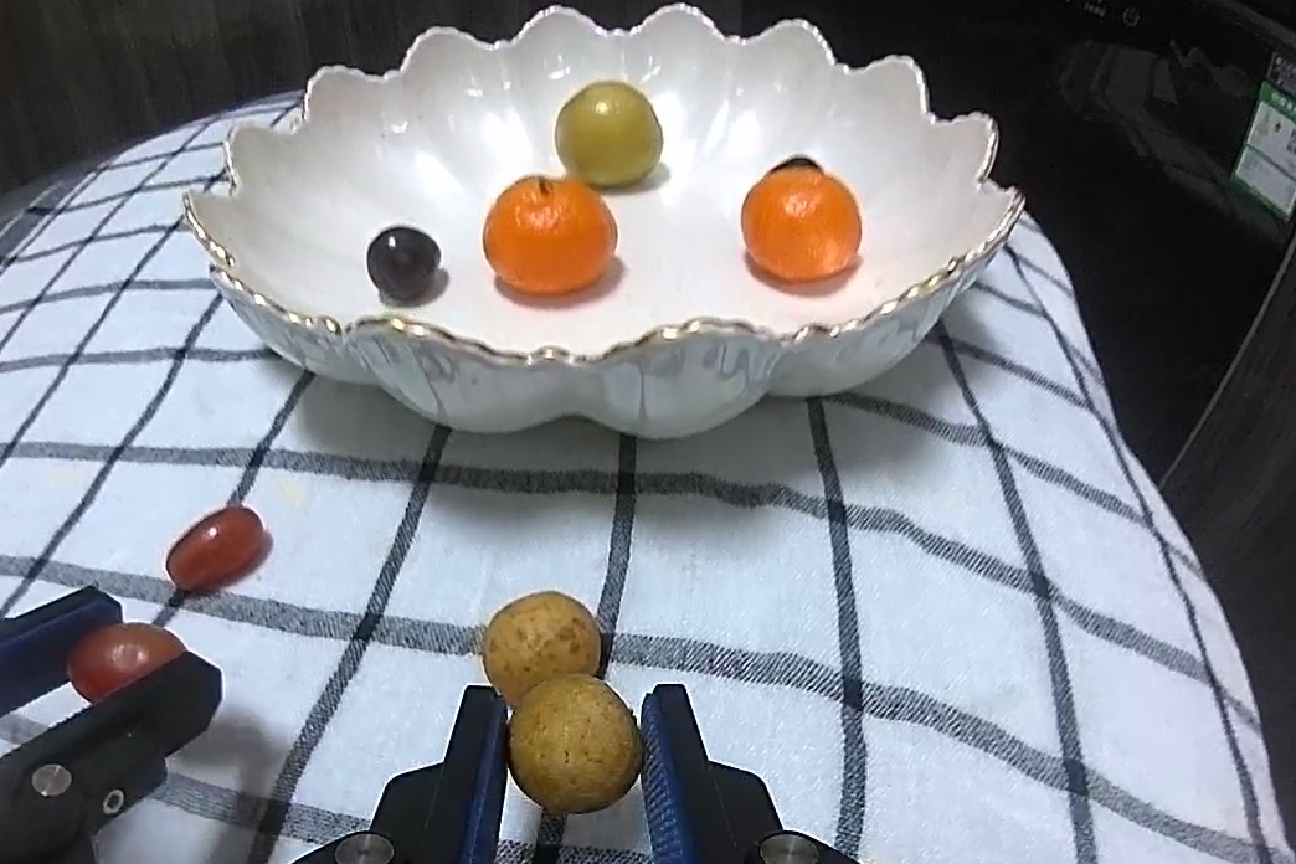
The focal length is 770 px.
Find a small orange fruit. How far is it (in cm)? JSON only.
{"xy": [550, 232], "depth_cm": 24.8}
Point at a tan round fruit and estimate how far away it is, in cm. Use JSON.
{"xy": [571, 736], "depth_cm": 11.7}
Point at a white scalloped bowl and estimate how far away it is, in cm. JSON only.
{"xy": [682, 339], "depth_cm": 15.0}
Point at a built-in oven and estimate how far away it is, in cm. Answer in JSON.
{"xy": [1027, 25], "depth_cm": 37.7}
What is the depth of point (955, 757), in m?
0.153
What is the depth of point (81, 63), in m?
0.516
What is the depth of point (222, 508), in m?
0.203
